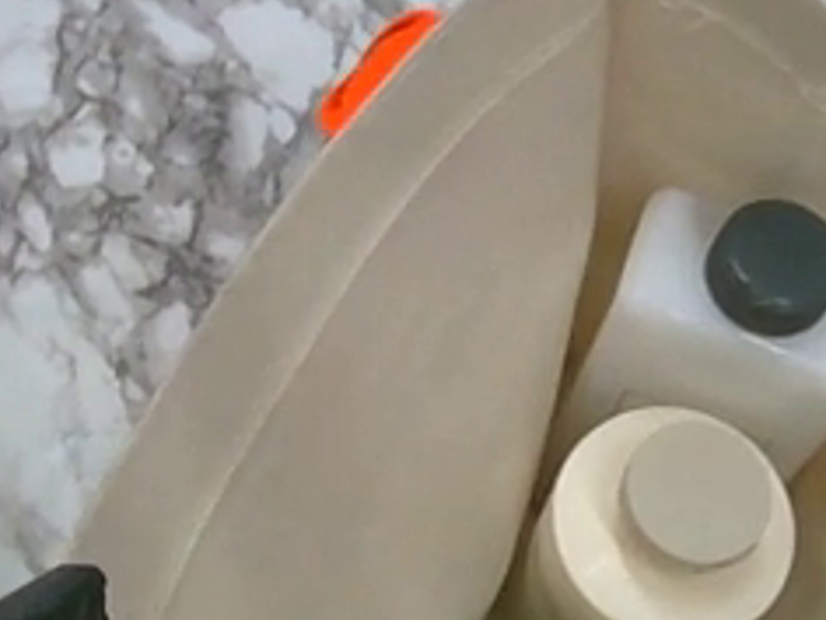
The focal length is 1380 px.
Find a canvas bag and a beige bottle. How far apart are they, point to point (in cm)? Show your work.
Canvas bag: at (456, 215), depth ≈ 33.1 cm
Beige bottle: at (659, 551), depth ≈ 35.4 cm
Gap in the image plane ≈ 9.7 cm
Depth gap = 35.4 − 33.1 = 2.3 cm
Total distance = √(gap in the image plane² + depth gap²) = √(9.7² + 2.3²) = 10.0 cm
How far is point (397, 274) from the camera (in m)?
0.32
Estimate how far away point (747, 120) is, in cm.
35.0
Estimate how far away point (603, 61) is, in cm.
34.7
